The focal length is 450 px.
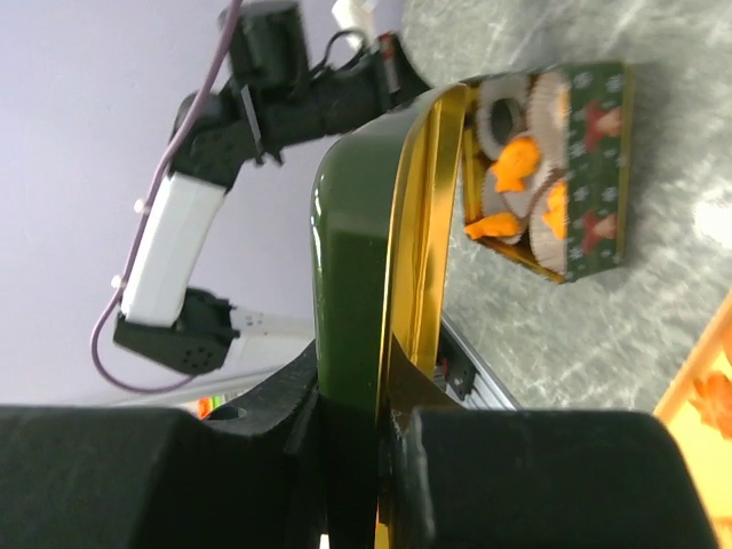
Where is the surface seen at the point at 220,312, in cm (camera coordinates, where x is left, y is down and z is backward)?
(18.9, 5.0, -54.9)

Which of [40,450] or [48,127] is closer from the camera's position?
[40,450]

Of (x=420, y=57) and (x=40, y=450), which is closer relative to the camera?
(x=40, y=450)

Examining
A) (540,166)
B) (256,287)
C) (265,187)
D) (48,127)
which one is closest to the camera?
(540,166)

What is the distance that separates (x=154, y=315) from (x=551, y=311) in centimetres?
41.8

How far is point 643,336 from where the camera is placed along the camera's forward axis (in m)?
0.370

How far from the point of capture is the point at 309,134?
0.412 metres

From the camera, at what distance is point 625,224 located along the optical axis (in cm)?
37.3

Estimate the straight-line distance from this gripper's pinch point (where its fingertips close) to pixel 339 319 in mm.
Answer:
70

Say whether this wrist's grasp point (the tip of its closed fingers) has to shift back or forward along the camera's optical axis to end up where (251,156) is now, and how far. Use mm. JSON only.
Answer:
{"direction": "forward", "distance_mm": 248}

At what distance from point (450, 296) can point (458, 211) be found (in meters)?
0.136

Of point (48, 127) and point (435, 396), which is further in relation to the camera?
point (48, 127)

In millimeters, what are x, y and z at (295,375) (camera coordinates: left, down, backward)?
(16, 22, -94)

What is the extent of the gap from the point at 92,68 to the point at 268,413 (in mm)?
747

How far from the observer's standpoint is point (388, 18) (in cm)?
72.7

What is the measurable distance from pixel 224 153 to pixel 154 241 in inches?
4.49

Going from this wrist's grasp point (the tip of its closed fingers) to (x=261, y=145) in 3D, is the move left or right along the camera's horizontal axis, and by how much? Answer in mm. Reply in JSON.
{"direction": "left", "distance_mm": 95}

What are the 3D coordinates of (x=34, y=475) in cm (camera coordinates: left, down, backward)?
(2.4, 1.4, -3.1)

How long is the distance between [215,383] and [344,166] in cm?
88.2

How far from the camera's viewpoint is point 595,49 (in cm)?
37.9

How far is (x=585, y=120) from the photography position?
12.96 inches

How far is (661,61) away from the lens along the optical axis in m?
0.326

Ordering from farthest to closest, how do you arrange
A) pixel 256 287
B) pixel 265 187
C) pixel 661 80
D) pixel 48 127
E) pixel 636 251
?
pixel 256 287, pixel 265 187, pixel 48 127, pixel 636 251, pixel 661 80

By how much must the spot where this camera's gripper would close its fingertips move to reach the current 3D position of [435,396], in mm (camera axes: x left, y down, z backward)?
(-17, 5, 66)

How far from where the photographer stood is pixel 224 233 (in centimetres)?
81.2

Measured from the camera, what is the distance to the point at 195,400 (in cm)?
87.4

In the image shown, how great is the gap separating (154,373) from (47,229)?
34.4 cm
